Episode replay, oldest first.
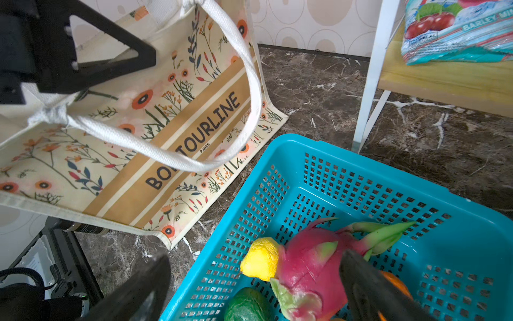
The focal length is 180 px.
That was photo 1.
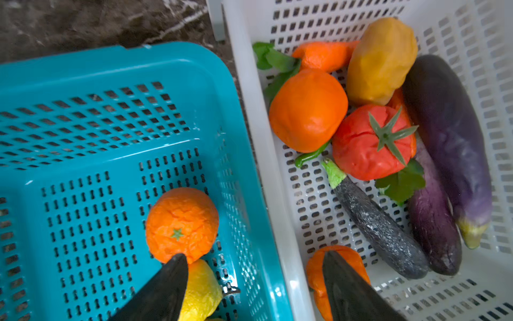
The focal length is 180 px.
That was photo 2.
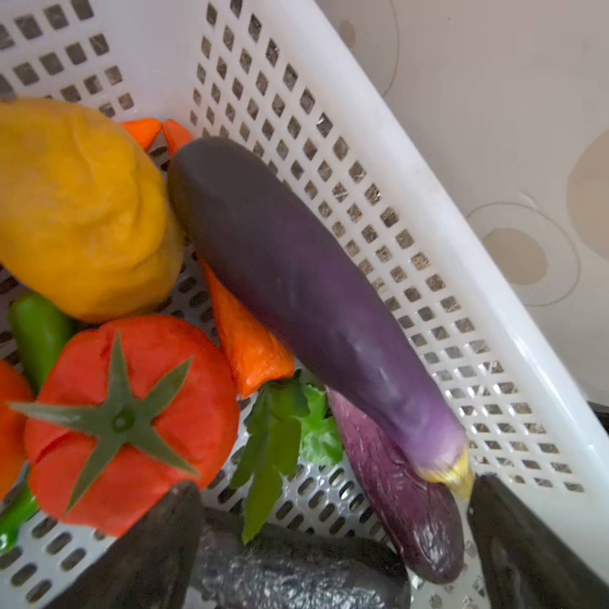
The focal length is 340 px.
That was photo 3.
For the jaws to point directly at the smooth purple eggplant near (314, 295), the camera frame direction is up.
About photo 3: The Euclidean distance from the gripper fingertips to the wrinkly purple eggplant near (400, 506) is 3.7 in.
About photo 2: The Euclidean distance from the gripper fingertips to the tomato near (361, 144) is 6.0 in.
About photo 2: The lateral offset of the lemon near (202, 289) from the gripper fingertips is 1.9 in to the left.
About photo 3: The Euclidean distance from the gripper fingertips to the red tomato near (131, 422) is 2.9 in.
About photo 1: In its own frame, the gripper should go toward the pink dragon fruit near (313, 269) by 2.5 in to the right and 3.9 in down.
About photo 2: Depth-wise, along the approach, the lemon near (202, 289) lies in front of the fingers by 1.5 in.
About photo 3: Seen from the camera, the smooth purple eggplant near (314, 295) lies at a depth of 5.2 in.
